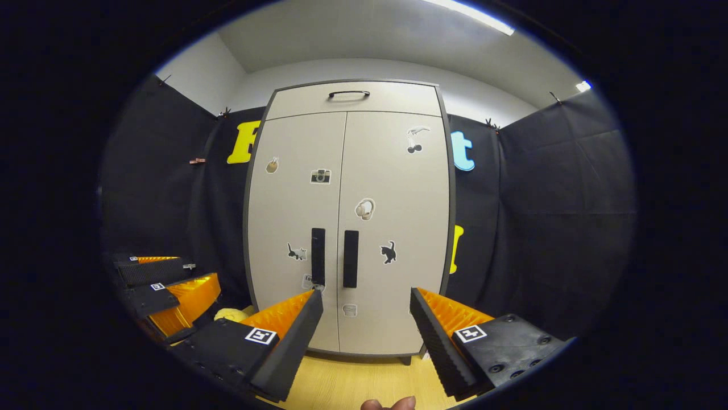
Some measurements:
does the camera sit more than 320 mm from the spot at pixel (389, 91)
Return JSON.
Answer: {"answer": true}
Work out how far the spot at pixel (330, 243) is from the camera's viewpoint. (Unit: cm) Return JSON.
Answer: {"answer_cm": 41.0}
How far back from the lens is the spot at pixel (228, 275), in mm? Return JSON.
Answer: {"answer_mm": 696}
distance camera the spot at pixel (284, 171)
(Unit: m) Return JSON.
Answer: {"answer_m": 0.432}
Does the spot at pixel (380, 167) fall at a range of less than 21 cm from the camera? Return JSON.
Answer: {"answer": false}
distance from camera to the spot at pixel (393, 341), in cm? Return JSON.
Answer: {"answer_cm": 39.8}
